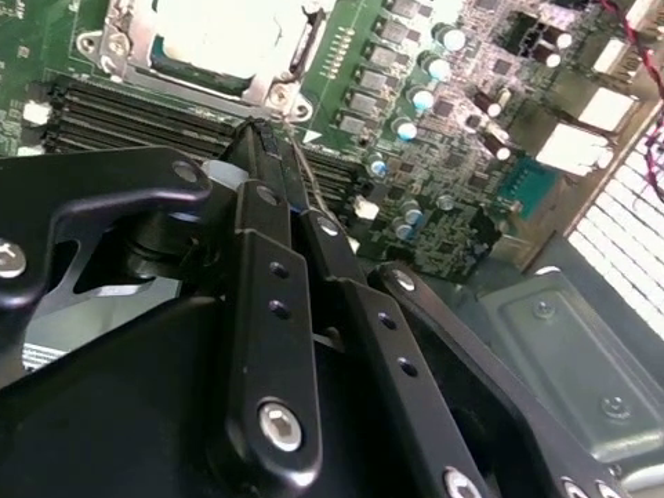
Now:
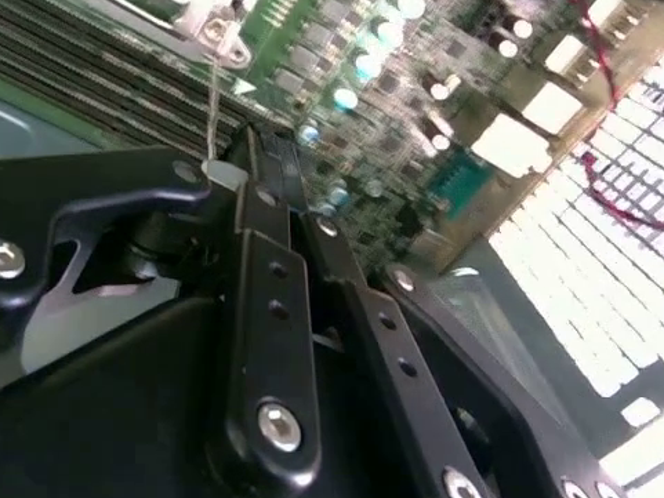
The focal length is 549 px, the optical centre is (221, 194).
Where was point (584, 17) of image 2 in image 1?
[621, 22]
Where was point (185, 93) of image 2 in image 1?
hidden
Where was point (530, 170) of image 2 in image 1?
[595, 167]
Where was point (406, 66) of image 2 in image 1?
[457, 90]
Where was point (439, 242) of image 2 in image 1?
[517, 244]
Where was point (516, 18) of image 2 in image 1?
[555, 31]
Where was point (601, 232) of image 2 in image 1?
out of view
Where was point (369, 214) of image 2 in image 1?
[444, 225]
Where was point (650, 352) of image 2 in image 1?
out of view
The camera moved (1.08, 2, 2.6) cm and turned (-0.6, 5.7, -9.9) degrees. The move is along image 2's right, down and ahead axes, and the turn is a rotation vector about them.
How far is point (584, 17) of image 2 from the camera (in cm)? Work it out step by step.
Match in image 1: (621, 22)
Lens distortion: small
Without the rotation = (621, 22) rotated by (0.6, -5.7, 9.9) degrees = (566, 90)
Shift in y = 90 − 17 = 73 px
Pixels from centre = 90 − 194 = -104 px
Depth = (focal length × move down − pixels from centre × move ahead) ÷ shift = (549 × 2 − (-104) × 2.6) ÷ 73 = (1098 − (-270.4)) ÷ 73 = 1368.4 ÷ 73 = 18.7 cm
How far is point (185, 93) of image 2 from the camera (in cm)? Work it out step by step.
Match in image 1: hidden, so can't triangulate
Estimated depth ≈ 22.3 cm
